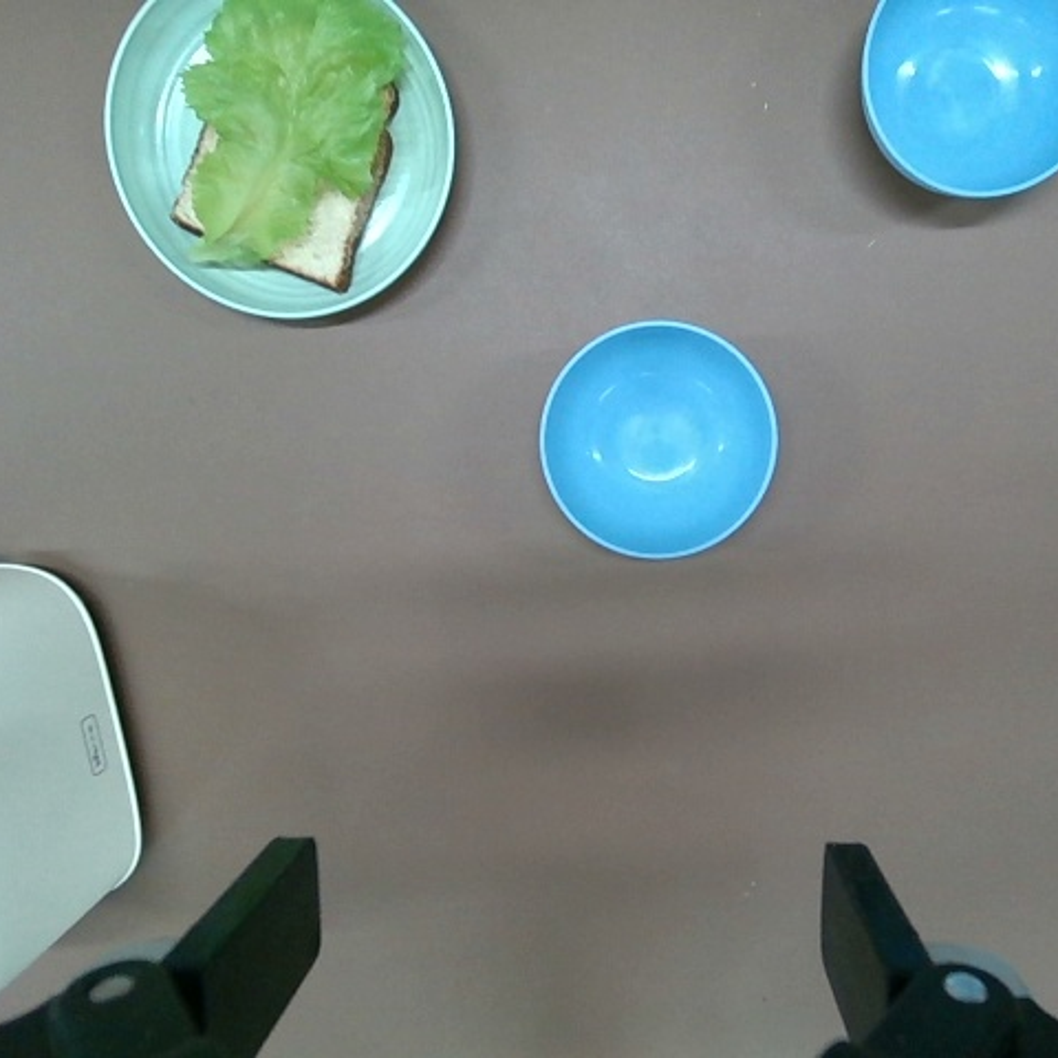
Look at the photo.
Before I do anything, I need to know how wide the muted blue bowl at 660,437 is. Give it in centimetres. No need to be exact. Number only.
14
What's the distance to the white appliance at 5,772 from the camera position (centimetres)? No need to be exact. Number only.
45
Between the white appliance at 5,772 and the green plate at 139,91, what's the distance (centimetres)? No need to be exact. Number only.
39
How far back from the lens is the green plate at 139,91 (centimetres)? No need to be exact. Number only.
49
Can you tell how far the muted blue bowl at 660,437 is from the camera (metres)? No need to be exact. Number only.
0.52
